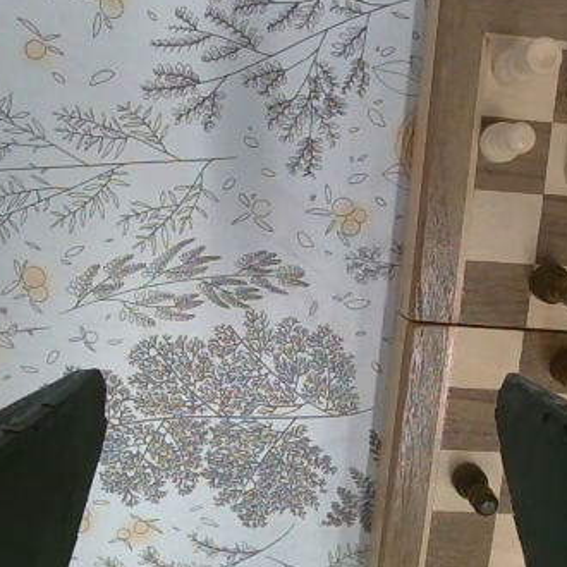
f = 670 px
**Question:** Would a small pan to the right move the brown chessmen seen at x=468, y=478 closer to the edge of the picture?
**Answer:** no

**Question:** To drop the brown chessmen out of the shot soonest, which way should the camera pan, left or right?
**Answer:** left

